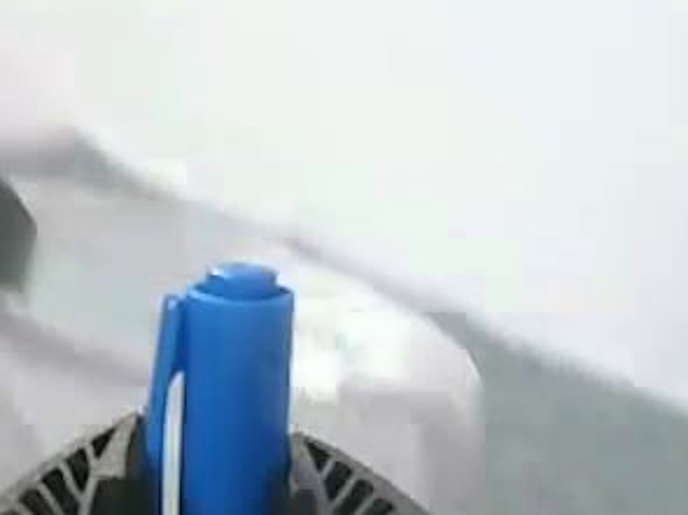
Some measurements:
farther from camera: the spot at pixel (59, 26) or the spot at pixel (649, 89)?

the spot at pixel (59, 26)

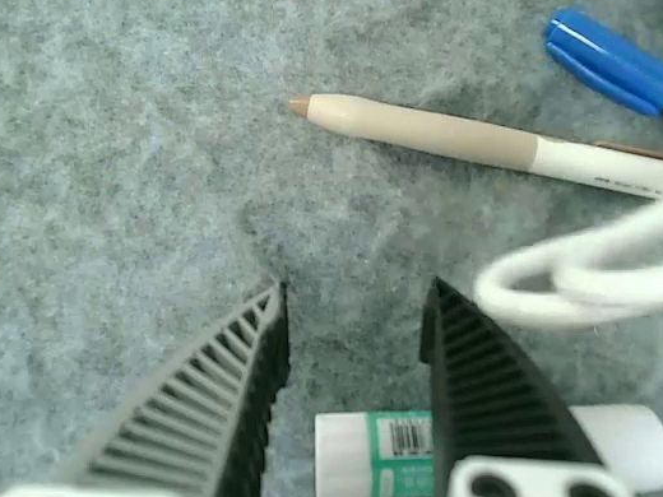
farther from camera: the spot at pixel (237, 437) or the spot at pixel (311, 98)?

the spot at pixel (311, 98)

